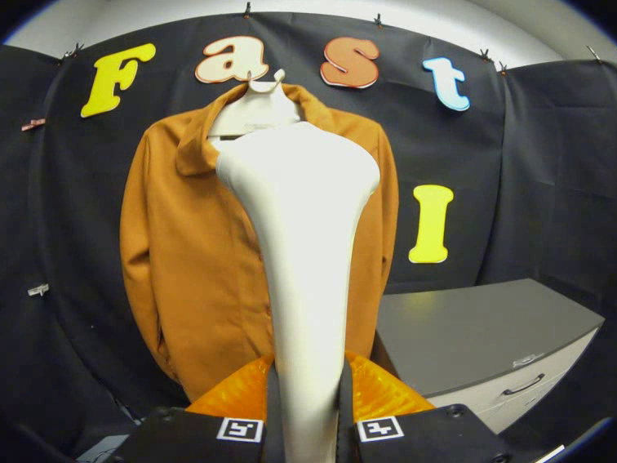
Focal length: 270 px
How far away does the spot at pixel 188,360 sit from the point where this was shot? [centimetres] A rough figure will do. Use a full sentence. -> The estimated depth of the spot at pixel 188,360 from the camera is 38 cm.
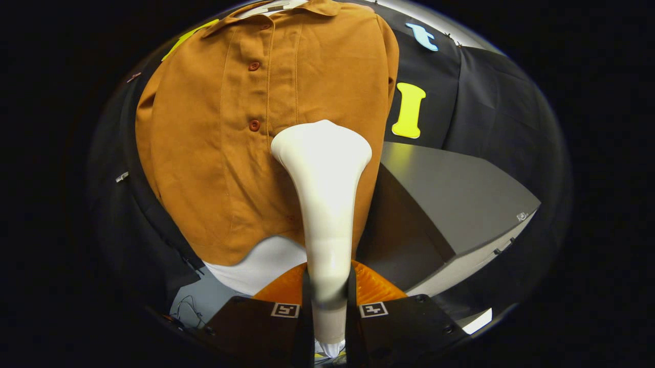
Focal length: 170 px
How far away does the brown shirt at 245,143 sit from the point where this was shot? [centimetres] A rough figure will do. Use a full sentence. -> The estimated depth of the brown shirt at 245,143 from the camera is 18 cm.
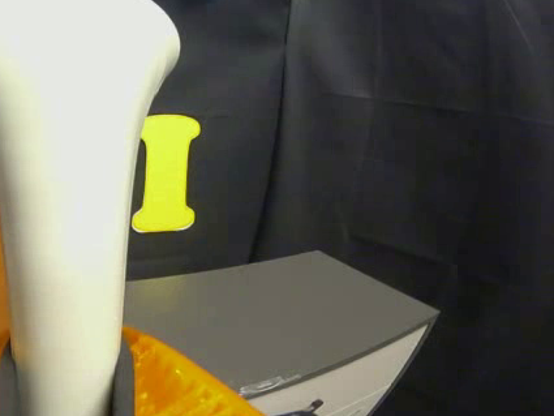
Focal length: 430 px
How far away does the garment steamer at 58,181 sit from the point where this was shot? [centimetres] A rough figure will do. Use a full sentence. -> The estimated depth of the garment steamer at 58,181 from the camera is 10 cm.
